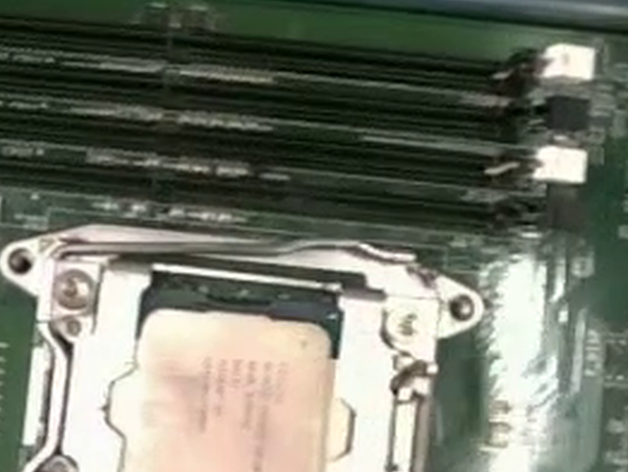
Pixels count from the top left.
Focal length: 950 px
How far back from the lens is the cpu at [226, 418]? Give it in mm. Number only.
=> 193
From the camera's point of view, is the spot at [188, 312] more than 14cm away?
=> yep
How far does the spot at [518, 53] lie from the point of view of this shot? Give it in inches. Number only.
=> 8.3
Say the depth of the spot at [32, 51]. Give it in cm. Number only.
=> 20.2
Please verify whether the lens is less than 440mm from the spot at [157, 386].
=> yep
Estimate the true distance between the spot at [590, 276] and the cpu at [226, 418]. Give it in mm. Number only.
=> 85
